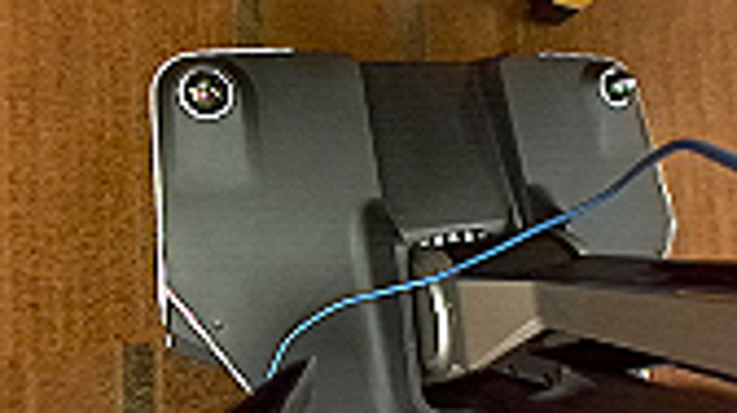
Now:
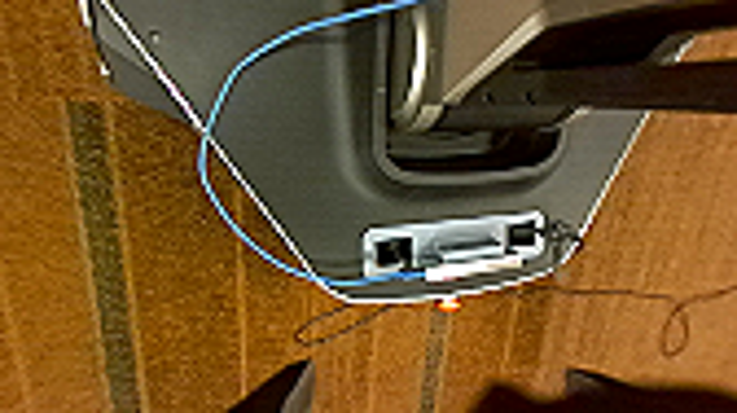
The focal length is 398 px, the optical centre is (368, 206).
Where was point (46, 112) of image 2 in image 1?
[103, 358]
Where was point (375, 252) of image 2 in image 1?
out of view
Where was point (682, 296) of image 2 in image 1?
out of view
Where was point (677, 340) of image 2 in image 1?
out of view
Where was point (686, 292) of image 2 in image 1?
out of view
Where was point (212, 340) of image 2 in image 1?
out of view
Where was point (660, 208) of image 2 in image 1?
hidden
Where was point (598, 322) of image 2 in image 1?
out of view
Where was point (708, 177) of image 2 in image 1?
out of view
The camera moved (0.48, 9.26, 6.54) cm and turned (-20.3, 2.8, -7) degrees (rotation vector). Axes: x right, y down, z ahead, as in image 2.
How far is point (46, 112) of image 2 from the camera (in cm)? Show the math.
Same point in image 1: (103, 358)
Lens distortion: small
Corrected for the turn = (103, 358) rotated by (20.3, -2.8, 7) degrees = (82, 180)
Parallax in y = 180 - 112 = 68 px
Pixels from centre = 180 - 206 = -26 px
Depth = (focal length * move down - pixels from centre * move ahead) / parallax = (398 * 9.26 - (-26) * 6.54) / 68 = (3685.48 - (-170.04)) / 68 = 3855.52 / 68 = 56.7 cm
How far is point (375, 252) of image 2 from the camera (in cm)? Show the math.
Same point in image 1: out of view, so can't triangulate
Depth by eye: about 40.2 cm
